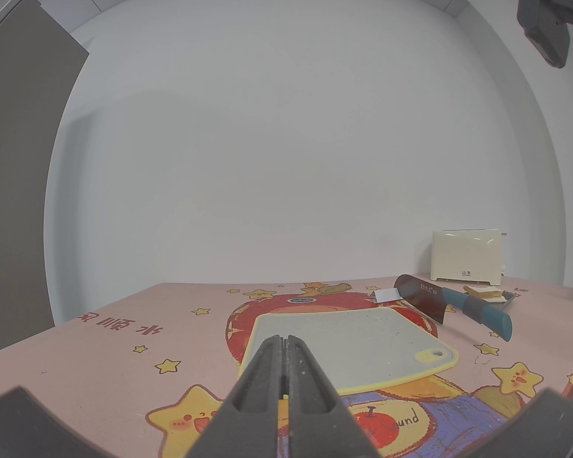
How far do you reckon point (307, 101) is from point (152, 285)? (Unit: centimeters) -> Roughly 86.1 centimetres.
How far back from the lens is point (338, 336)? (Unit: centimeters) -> It's roughly 24.7 centimetres from the lens.
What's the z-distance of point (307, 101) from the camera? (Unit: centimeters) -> The camera is 63.5 centimetres from point (307, 101).
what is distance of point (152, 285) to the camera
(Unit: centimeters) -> Point (152, 285) sits about 56.6 centimetres away.
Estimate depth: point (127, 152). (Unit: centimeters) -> Close to 58.4 centimetres.
